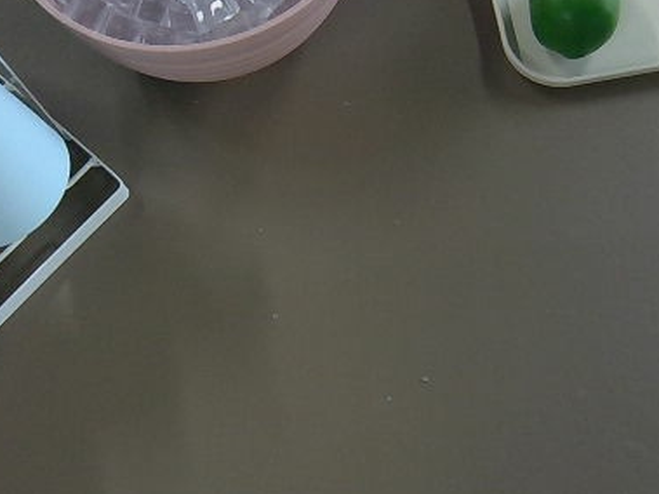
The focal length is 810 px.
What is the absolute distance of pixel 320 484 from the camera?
430 millimetres

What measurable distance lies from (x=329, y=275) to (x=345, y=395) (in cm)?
6.9

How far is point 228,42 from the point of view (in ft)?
1.332

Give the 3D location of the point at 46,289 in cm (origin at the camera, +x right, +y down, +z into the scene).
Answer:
(-16.6, 2.5, 47.0)

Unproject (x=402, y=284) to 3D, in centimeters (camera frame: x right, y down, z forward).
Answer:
(4.2, 2.1, 46.1)

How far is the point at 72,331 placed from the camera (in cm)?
46.1

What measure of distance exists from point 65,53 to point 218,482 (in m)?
0.286

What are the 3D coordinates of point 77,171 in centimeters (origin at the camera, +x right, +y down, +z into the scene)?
(-15.0, -4.5, 48.1)

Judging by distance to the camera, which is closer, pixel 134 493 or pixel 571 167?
pixel 134 493

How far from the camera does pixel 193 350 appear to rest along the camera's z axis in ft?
1.492

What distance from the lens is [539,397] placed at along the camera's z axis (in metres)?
0.439

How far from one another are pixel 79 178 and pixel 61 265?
5.3cm

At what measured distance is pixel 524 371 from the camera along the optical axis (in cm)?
44.3

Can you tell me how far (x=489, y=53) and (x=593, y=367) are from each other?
0.653 ft

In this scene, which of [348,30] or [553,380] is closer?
[553,380]

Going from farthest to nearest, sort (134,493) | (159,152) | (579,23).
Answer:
(159,152) → (579,23) → (134,493)

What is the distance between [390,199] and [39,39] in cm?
24.9

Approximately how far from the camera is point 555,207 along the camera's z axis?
47.1 cm

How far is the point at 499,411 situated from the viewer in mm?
437

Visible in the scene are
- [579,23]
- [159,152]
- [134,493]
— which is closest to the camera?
[134,493]

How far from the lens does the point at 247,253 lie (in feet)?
1.544

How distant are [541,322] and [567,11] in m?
0.174
